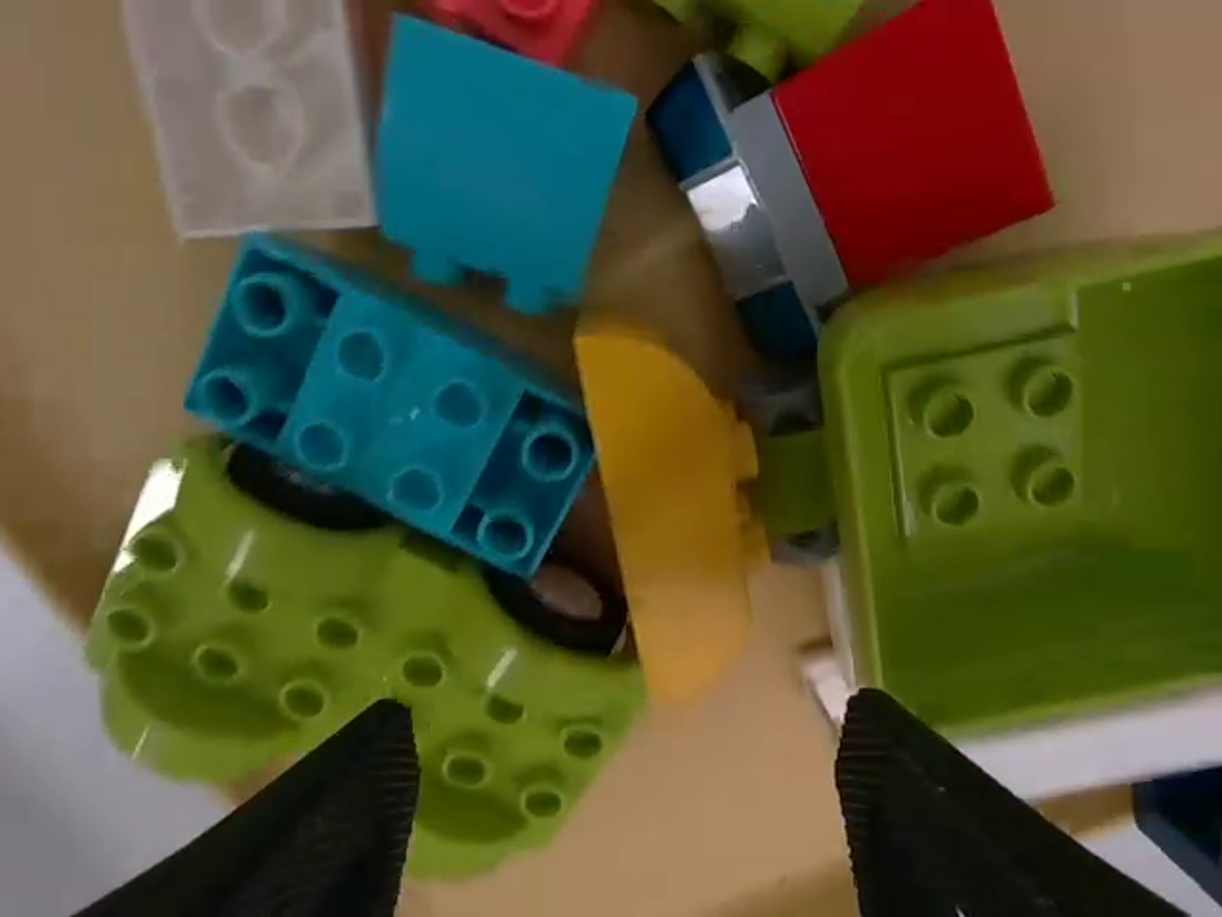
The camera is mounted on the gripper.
<question>With a dark bar growing down from the image's top, would the yellow curved block at (676,453) stay uncovered longer than the red block at (909,128)?</question>
<answer>yes</answer>
<question>Which way does the yellow curved block at (676,453) slide in the picture if it's pulled away from the red block at (909,128), right or left?</question>
<answer>left</answer>
<question>Would the left-right distance between the yellow curved block at (676,453) and the red block at (909,128) start shrinking if the yellow curved block at (676,453) rolled toward the left of the picture?</question>
<answer>no</answer>
